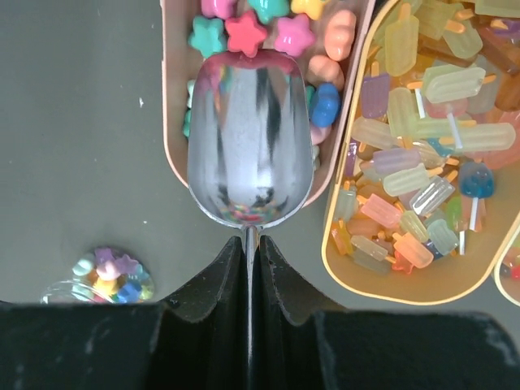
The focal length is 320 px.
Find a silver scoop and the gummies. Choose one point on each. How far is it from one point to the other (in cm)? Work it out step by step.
Silver scoop: at (248, 154), depth ≈ 10.9 cm
Gummies: at (422, 146), depth ≈ 18.9 cm
Offset across the image ≈ 10.3 cm
Depth offset = 18.9 − 10.9 = 8.0 cm
Total distance = √(offset across the image² + depth offset²) = √(10.3² + 8.0²) = 13.0 cm
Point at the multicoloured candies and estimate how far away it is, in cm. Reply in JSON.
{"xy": [244, 32], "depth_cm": 17.5}
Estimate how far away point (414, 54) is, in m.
0.16
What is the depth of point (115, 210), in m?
0.28
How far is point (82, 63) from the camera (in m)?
0.22
